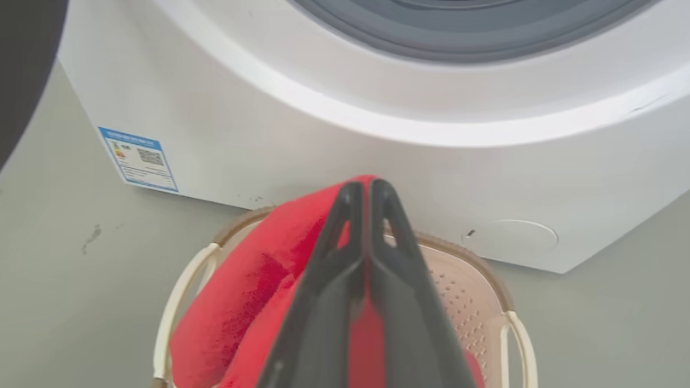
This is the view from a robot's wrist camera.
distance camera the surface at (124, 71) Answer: The camera is 0.386 metres from the surface at (124, 71).
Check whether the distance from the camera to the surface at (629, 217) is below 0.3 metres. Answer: No.
